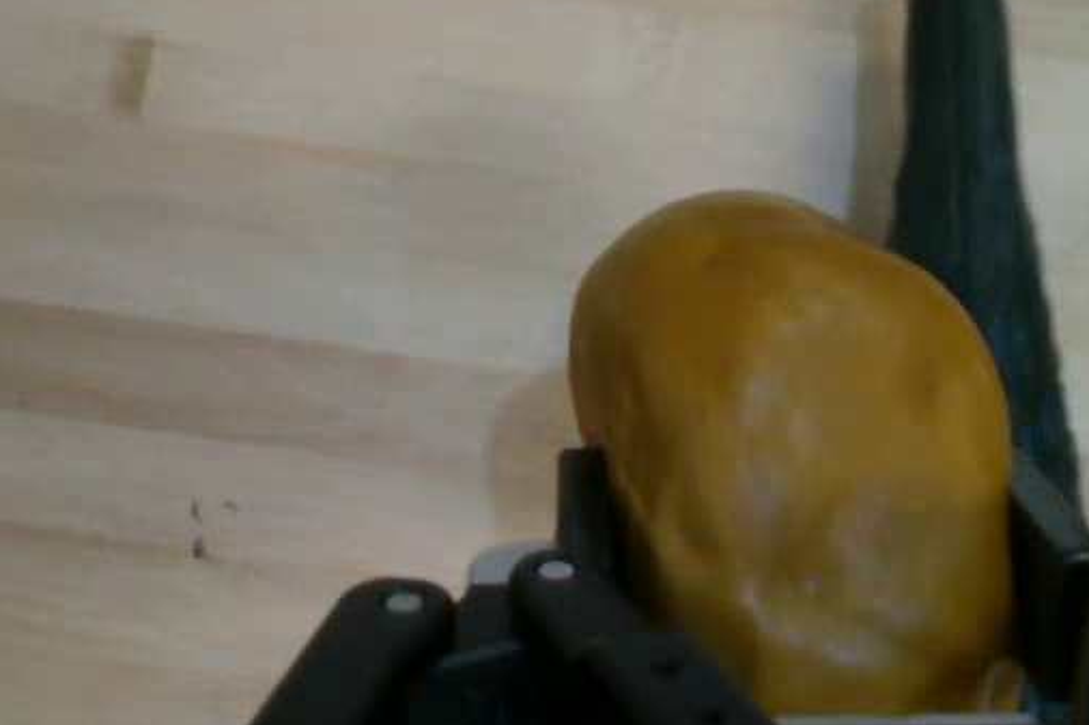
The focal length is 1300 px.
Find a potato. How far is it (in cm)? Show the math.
Location: (795, 450)
Edges: (606, 461), (1011, 446)
Size in pixels = √((1011 − 606)² + (461 − 446)²) = 405 px
Physical size ≈ 5.1 cm
Distance from the camera = focal length × physical size / size in pixels = 1300 × 5.1 / 405 = 16.4 cm
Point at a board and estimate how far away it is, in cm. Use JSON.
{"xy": [289, 203], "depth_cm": 30.1}
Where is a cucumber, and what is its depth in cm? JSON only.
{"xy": [967, 138], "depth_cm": 26.8}
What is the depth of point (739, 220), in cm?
18.4
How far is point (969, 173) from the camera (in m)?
0.26
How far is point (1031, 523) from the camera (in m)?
0.15
